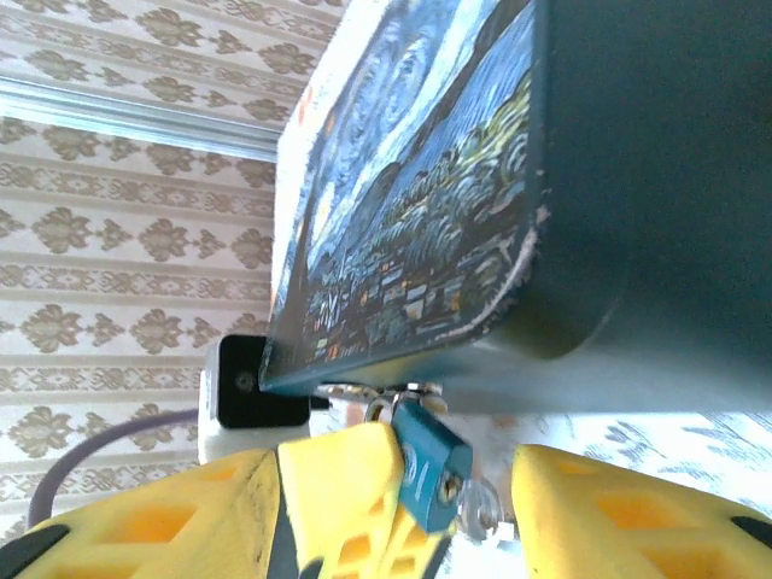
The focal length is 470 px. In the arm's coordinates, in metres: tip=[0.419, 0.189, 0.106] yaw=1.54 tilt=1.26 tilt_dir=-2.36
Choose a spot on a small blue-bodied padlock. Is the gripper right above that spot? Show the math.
Small blue-bodied padlock: at (438, 458)
Where the gripper would land: (695, 449)
Offset right in the picture ≈ -0.013 m
Offset up in the picture ≈ 0.001 m
Picture right, in the arm's axes = (cos(yaw), sin(yaw)) = (cos(1.54), sin(1.54)) = (0.031, 1.000)
Picture up, in the arm's axes = (-sin(yaw), cos(yaw)) = (-1.000, 0.031)
Move = offset right · picture right + offset up · picture up = -0.013 · (0.031, 1.000) + 0.001 · (-1.000, 0.031) = (-0.001, -0.013) m
Goal = tip + move = (0.419, 0.189) + (-0.001, -0.013) = (0.418, 0.176) m
Distance to move = √((-0.001)² + (-0.013)²) = 0.013 m
Lined up (within 0.02 m)? 0.013 < 0.02, so yes
